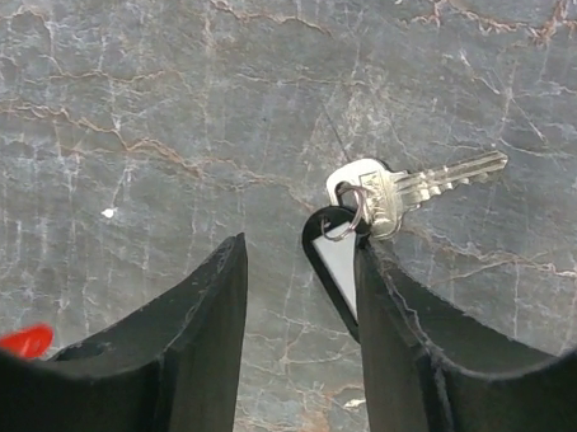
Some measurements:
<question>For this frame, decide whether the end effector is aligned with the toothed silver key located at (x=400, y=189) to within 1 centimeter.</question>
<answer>Nope.</answer>
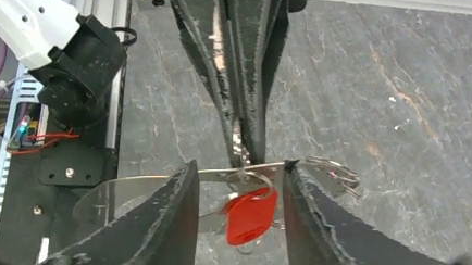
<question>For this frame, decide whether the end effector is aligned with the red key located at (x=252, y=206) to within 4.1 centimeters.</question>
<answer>Yep.</answer>
